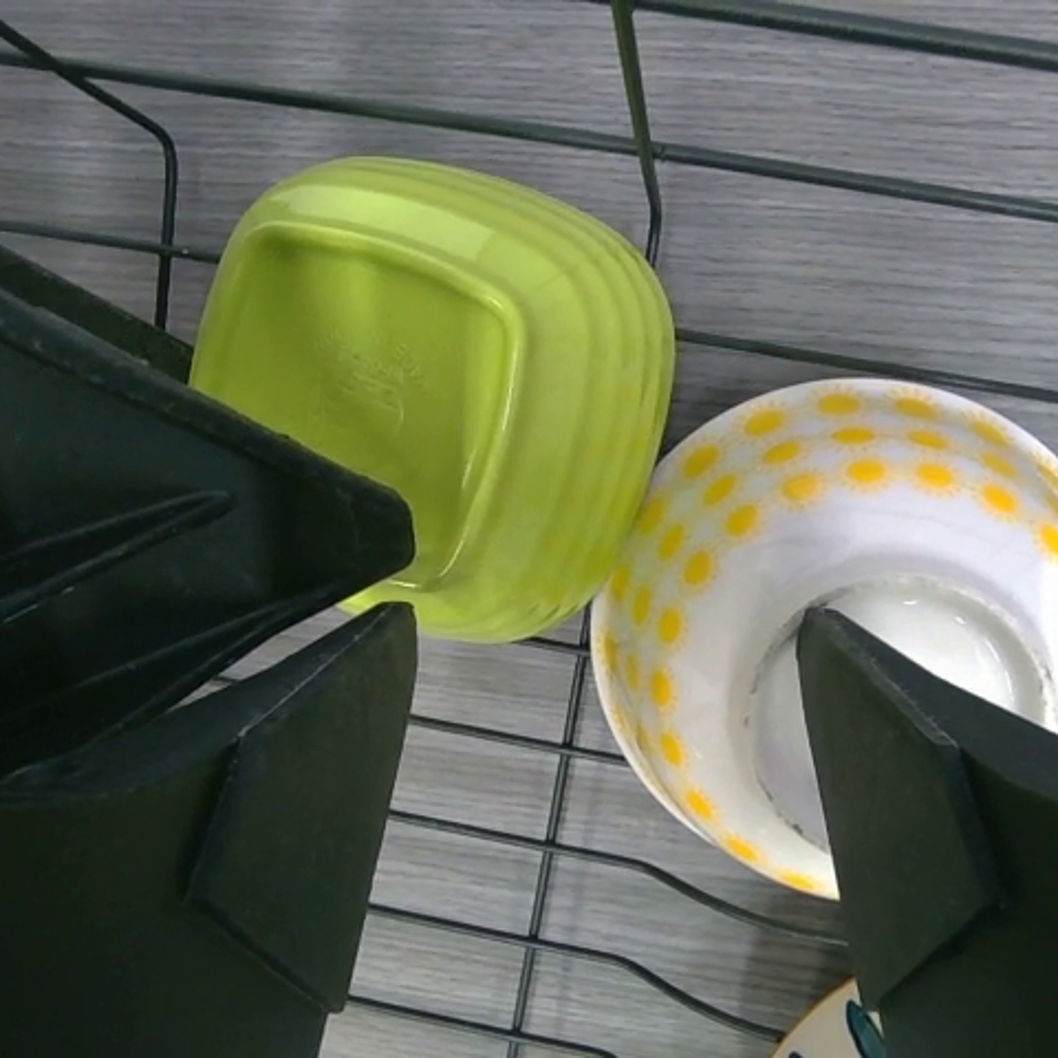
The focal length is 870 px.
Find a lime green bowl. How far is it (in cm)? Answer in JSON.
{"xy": [450, 331], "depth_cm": 14.9}
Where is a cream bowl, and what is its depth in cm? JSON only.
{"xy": [891, 505], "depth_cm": 14.7}
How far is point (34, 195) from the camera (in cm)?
23.2
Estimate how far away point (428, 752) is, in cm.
23.8
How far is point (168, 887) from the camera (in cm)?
6.9
